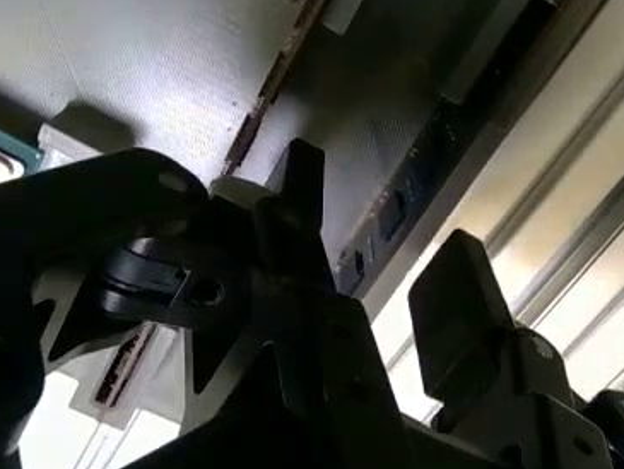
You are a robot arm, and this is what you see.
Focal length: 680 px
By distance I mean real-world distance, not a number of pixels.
As the crow flies, pixel (575, 449) to pixel (197, 286) is 2.3 inches.
Pixel (353, 223) and pixel (335, 360) are 3.2 inches apart.
Pixel (575, 449) sits 3.4 inches from the camera.
In this photo, of pixel (353, 223) and pixel (335, 360), the more distant one is pixel (353, 223).
The distance from the camera to pixel (530, 454) comes out to 3.4 inches.
Seen from the camera, pixel (94, 166) lies at a depth of 4.1 inches.
